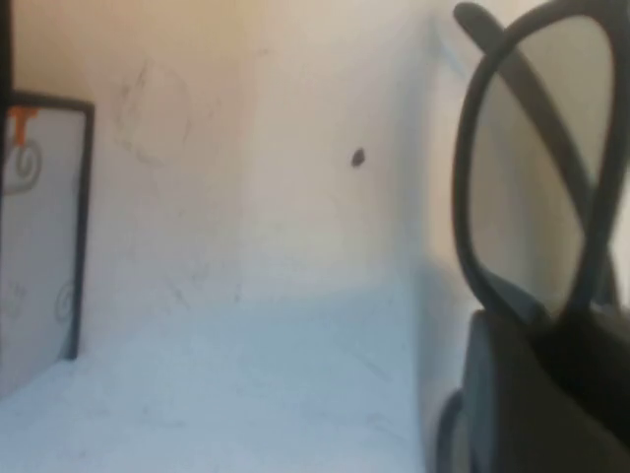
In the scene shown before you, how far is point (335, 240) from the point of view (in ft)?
0.464

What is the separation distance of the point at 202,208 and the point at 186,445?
63mm

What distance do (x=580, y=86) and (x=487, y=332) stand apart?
62 millimetres

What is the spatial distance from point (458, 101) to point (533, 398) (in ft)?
0.242

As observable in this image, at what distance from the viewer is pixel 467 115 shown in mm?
133

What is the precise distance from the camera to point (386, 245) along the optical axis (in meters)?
0.142

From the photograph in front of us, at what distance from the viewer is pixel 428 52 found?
0.442 feet

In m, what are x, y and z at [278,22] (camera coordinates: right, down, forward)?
(-0.008, -0.051, 0.136)

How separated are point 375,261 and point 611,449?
0.252 ft

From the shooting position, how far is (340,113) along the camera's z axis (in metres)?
0.139

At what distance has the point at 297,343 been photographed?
14.9cm

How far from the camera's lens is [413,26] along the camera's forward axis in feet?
0.437

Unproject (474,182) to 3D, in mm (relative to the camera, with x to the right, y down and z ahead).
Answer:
(36, -15, 133)

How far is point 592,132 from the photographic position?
13.1 centimetres
